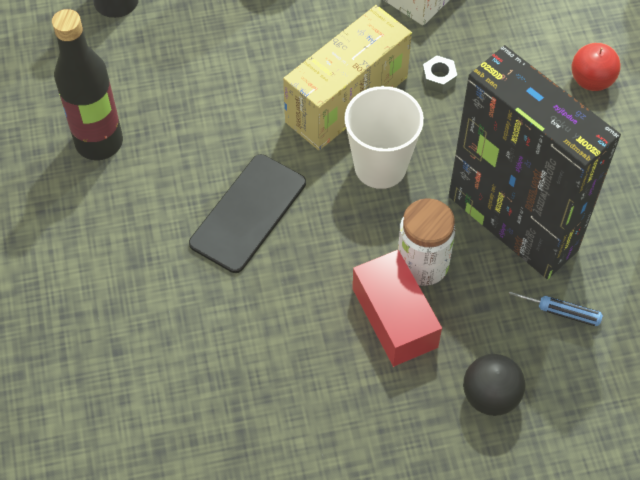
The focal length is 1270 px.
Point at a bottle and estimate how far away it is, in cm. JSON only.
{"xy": [85, 91], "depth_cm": 143.3}
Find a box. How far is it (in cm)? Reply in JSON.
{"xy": [345, 75], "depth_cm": 150.2}
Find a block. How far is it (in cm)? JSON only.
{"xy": [396, 308], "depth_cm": 139.7}
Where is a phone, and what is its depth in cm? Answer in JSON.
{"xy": [247, 213], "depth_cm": 150.7}
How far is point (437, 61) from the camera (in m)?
1.602
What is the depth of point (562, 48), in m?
1.638
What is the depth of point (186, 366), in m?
1.419
